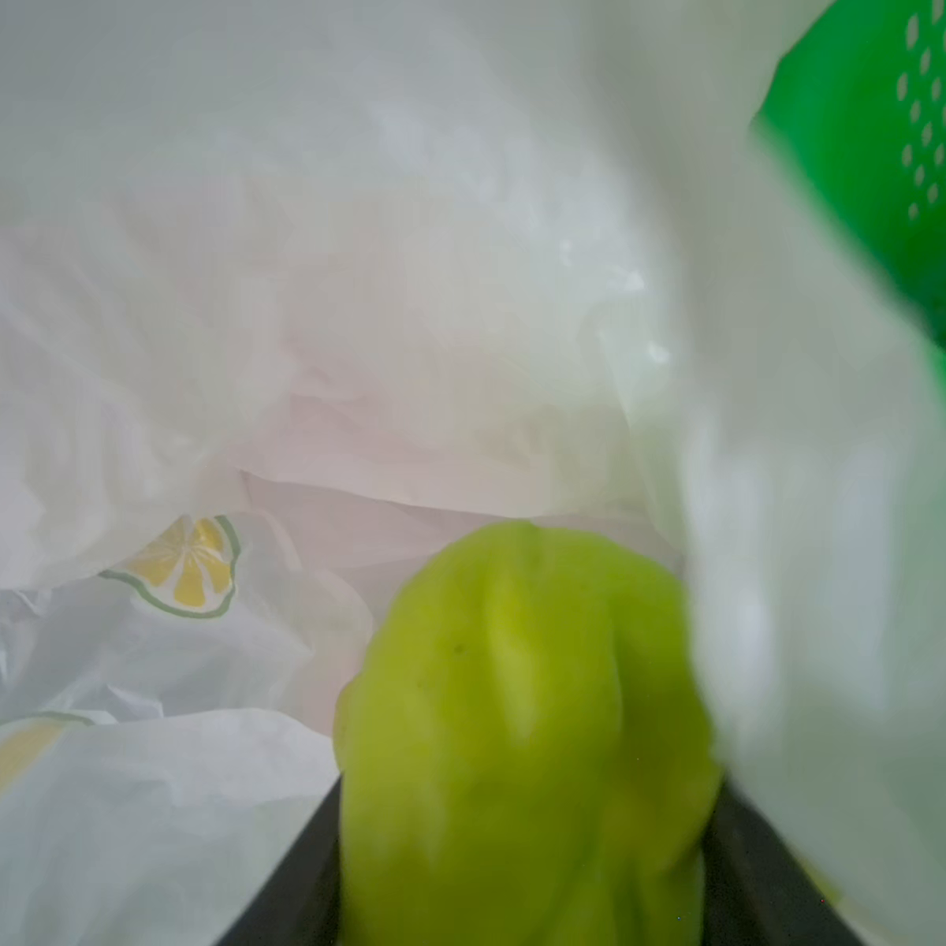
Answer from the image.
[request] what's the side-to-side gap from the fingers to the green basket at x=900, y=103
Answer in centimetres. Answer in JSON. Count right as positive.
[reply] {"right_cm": 10.2}
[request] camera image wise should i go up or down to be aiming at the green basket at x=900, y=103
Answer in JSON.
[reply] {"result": "up"}
